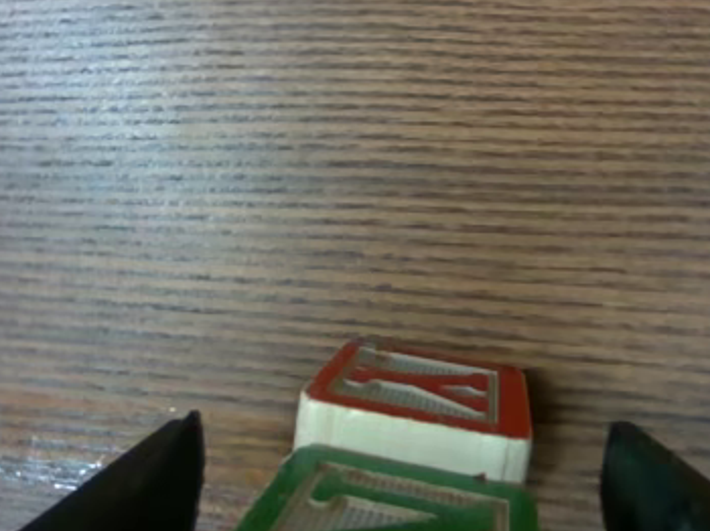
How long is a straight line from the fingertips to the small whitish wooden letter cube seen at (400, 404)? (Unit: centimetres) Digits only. 1.0
